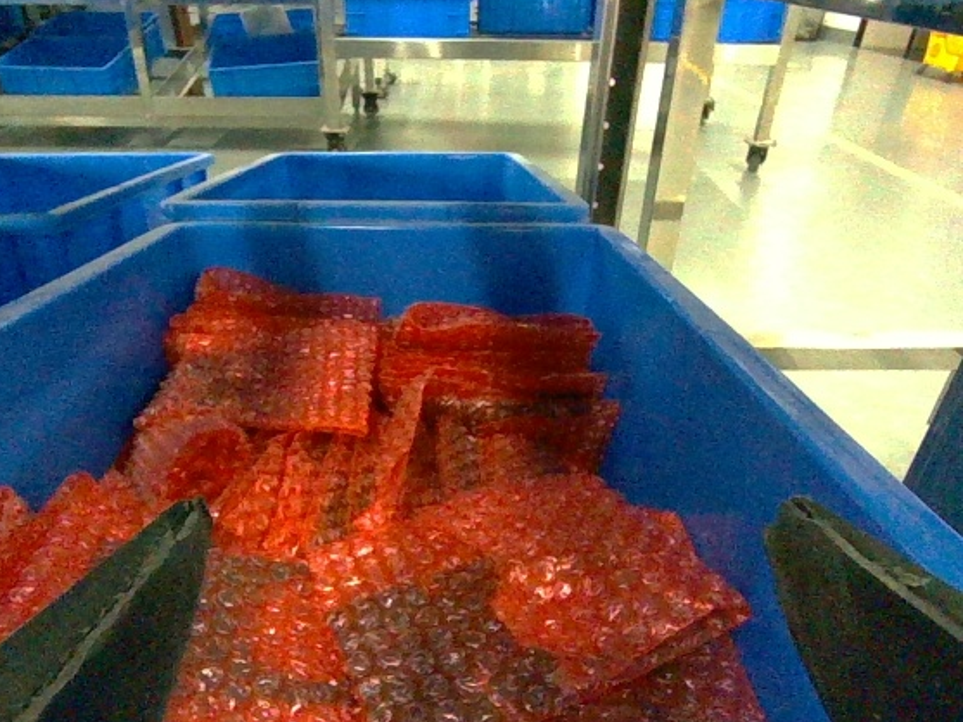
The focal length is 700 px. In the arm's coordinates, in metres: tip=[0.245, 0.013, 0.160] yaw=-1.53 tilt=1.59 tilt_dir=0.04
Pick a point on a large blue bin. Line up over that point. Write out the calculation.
Large blue bin: at (31, 394)
Going straight down, the gripper lands: below the image
Offset right in the image ≈ -0.201 m
Offset up in the image ≈ 0.207 m
Image right, in the arm's axes = (cos(yaw), sin(yaw)) = (cos(-1.53), sin(-1.53)) = (0.041, -0.999)
Image up, in the arm's axes = (-sin(yaw), cos(yaw)) = (0.999, 0.041)
Move = offset right · image right + offset up · image up = -0.201 · (0.041, -0.999) + 0.207 · (0.999, 0.041) = (0.199, 0.209) m
Target = tip + move = (0.245, 0.013) + (0.199, 0.209) = (0.444, 0.222) m
Length of the move = √(0.199² + 0.209²) = 0.289 m
Lined up already (within 0.02 m)? 0.289 ≥ 0.02, so no
